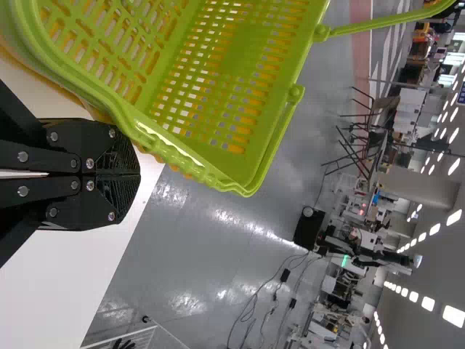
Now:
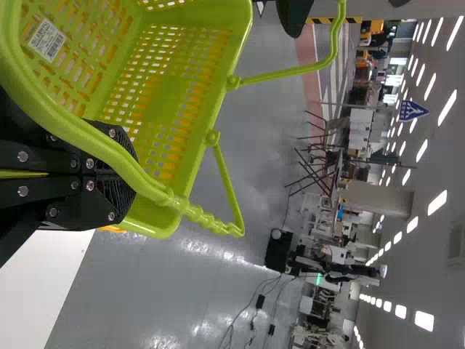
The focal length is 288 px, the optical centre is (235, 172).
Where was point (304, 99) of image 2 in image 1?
[351, 75]
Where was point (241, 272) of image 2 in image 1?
[270, 245]
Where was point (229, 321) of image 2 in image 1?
[254, 289]
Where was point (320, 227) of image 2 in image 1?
[352, 210]
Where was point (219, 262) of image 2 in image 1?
[249, 233]
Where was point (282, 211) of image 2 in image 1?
[316, 189]
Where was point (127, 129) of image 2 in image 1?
[203, 83]
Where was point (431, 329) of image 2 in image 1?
[460, 326]
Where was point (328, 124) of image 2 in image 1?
[375, 103]
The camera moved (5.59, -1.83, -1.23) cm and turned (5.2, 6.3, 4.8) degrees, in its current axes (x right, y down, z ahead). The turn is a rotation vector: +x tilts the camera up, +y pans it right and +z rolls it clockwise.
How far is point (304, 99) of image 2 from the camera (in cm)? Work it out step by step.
Same point in image 1: (351, 75)
Lens distortion: small
With the camera's turn undone = (351, 75) rotated by (-5.2, -6.3, -4.8) degrees = (306, 99)
Disparity in x = 306 − 304 = 2 px, too small to triangulate
Depth by eye ≈ 475.4 cm
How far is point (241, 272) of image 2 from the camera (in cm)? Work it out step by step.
Same point in image 1: (270, 245)
Lens distortion: small
With the camera's turn undone = (270, 245) rotated by (-5.2, -6.3, -4.8) degrees = (246, 271)
Disparity in x = 246 − 241 = 5 px, too small to triangulate
Depth by eye ≈ 337.6 cm
